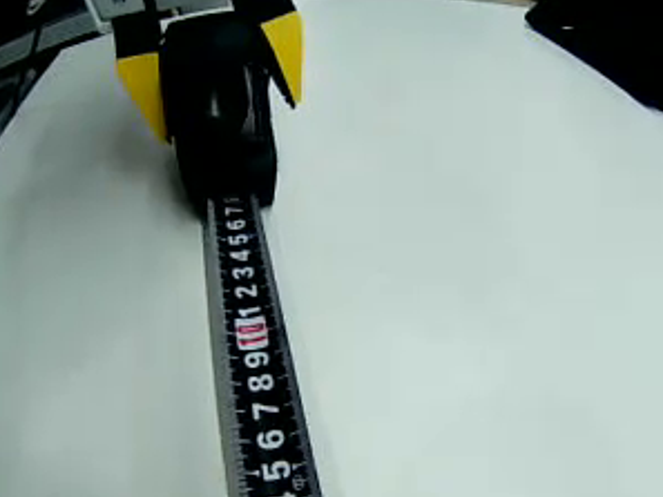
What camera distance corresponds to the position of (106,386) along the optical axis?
0.154 m

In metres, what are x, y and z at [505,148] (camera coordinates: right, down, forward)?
(0.106, -0.066, 0.275)

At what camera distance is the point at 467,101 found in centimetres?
32.0

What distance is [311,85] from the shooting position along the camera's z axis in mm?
331

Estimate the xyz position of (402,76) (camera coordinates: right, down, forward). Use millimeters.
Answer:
(55, -134, 346)

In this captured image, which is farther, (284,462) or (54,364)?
(54,364)

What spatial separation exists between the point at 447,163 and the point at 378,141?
0.042m

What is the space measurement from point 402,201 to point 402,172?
0.084 feet

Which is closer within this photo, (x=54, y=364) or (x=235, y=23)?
(x=54, y=364)

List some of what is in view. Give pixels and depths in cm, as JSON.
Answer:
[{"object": "black tape measure case", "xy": [219, 123], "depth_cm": 19.3}]

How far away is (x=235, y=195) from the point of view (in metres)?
0.211

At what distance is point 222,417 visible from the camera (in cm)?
14.6

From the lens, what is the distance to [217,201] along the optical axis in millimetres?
209

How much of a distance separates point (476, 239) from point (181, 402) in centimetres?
14.4

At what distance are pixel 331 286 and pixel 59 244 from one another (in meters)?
0.140

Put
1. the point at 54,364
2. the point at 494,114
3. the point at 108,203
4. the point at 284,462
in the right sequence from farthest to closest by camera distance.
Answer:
the point at 494,114, the point at 108,203, the point at 54,364, the point at 284,462

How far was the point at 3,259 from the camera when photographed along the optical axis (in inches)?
8.18

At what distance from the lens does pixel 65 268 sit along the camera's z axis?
0.199 meters
